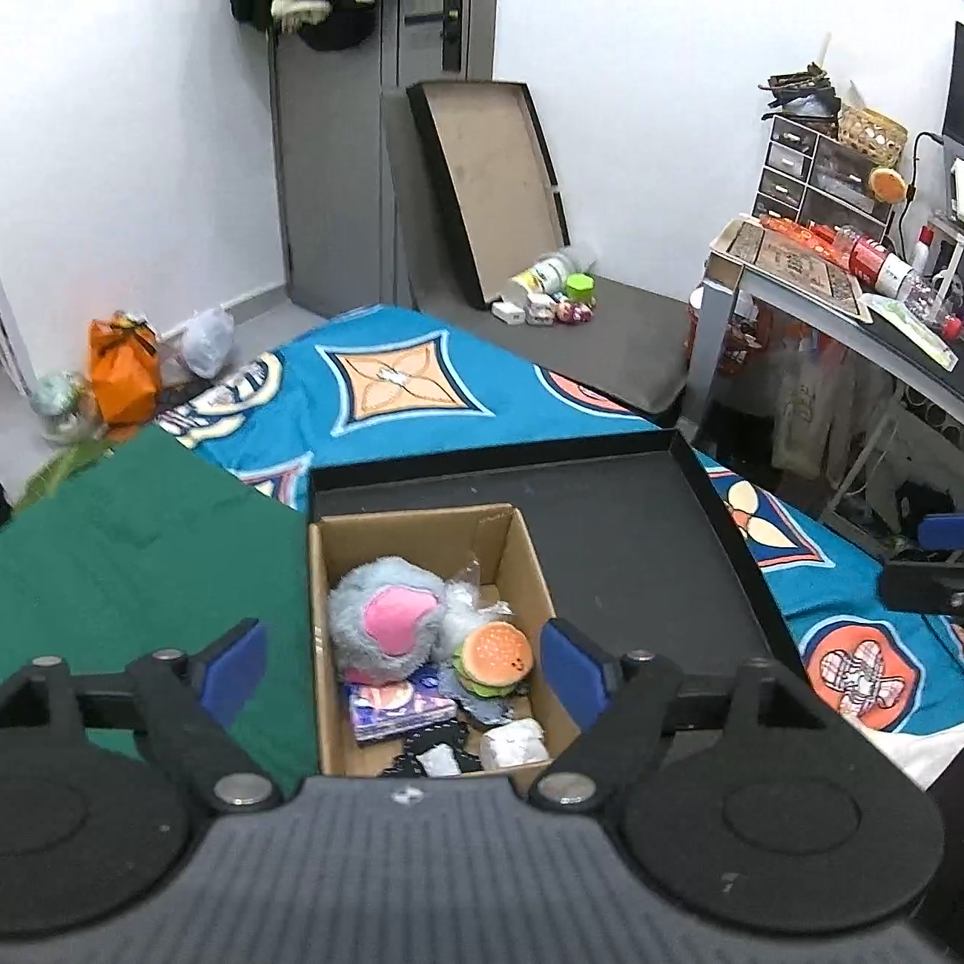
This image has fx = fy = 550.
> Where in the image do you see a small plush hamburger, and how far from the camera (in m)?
column 493, row 657, 0.352 m
